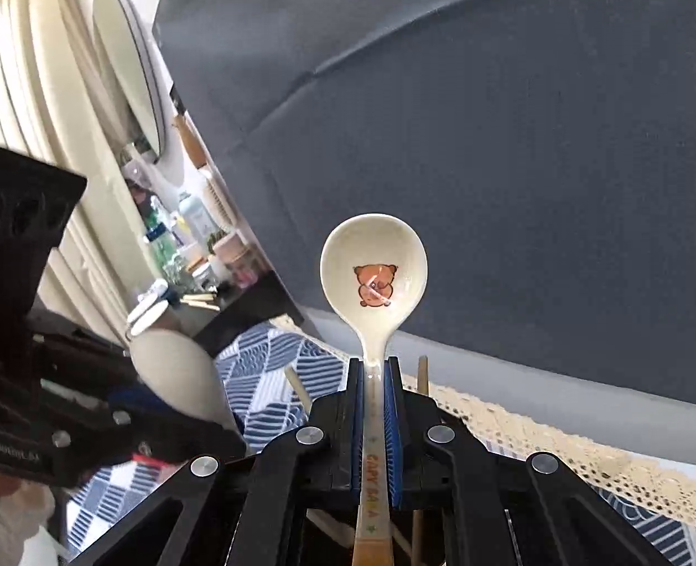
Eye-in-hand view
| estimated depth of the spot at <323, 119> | 28.5 cm |
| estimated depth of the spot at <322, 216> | 39.7 cm |
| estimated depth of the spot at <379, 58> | 20.2 cm |
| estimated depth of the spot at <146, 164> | 101.4 cm |
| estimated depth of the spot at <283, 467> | 6.9 cm |
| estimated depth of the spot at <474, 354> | 35.0 cm |
